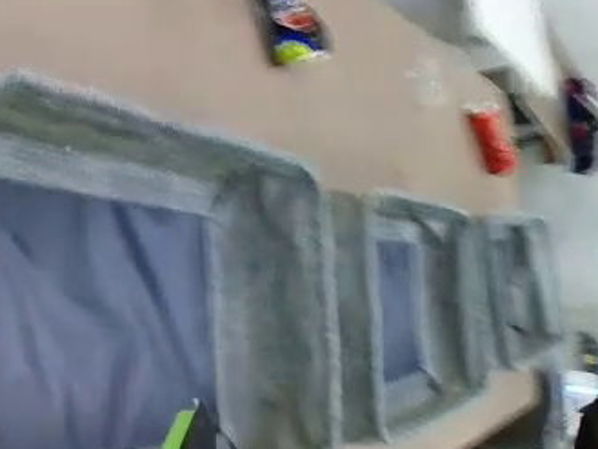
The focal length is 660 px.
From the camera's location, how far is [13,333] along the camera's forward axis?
34.7 cm

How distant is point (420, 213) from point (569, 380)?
1.586 metres

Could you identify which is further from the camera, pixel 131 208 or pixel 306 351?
pixel 306 351

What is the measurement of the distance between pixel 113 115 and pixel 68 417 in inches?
7.02

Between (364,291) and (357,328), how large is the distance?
0.031 metres

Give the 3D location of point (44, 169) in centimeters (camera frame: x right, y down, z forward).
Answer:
(-15.0, -3.3, 36.9)

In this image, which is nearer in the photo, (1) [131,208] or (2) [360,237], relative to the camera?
(1) [131,208]

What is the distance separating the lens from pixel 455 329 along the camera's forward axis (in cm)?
76.5

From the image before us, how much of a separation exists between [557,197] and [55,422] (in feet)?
12.565

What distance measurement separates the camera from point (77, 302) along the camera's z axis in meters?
0.387

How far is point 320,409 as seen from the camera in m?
0.457

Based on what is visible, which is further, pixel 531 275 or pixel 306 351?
pixel 531 275

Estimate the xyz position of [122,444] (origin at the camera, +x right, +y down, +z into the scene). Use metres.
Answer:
(-0.115, 0.139, 0.396)

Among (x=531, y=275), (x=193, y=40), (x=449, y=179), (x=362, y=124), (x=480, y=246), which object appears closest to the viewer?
(x=193, y=40)

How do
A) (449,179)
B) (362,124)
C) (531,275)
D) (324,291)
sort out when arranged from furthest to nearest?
(531,275), (449,179), (362,124), (324,291)

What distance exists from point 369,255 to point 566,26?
321.9cm

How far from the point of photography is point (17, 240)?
357mm

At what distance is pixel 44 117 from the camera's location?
13.02 inches

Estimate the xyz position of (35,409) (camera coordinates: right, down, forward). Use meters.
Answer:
(-0.154, 0.105, 0.350)

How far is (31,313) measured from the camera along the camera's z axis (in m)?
0.359

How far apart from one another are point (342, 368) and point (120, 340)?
0.201 meters

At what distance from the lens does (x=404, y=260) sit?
2.474 feet

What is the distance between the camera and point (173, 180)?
46.4 cm
